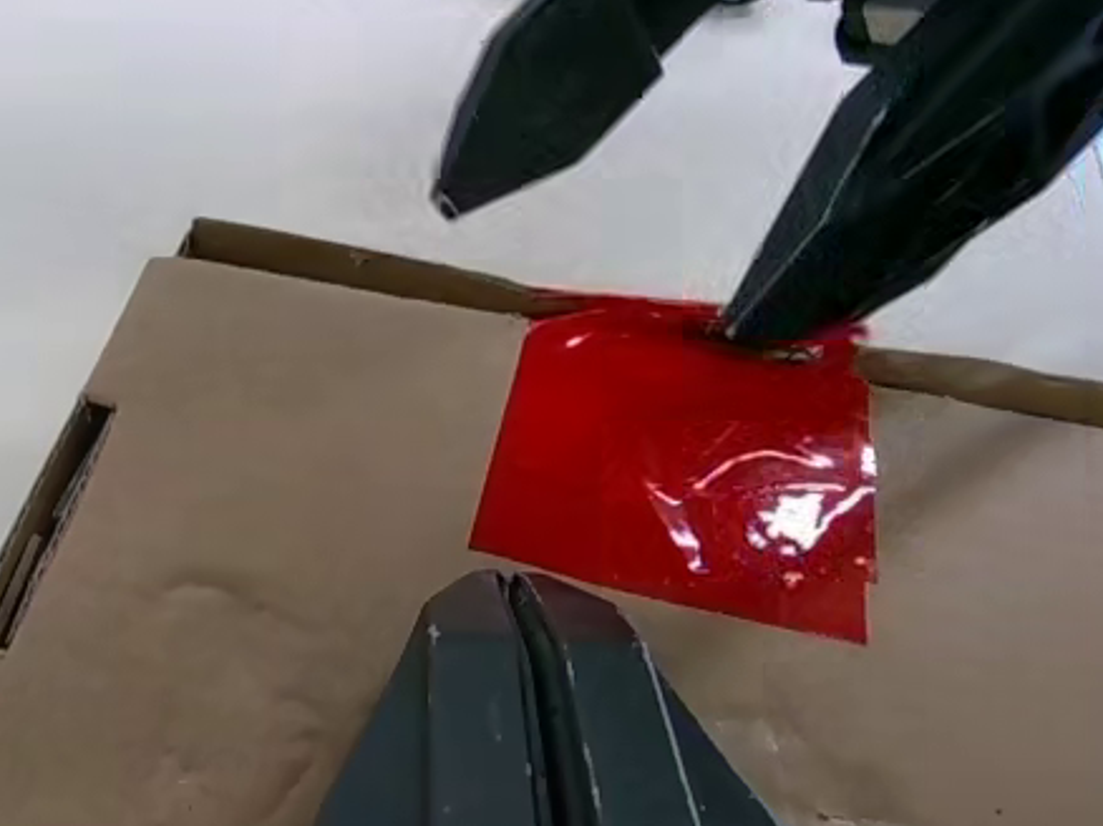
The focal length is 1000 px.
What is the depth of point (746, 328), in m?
0.125
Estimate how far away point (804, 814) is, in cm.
9.5
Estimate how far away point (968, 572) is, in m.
0.109
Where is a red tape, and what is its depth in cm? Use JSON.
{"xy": [691, 467], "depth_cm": 11.5}
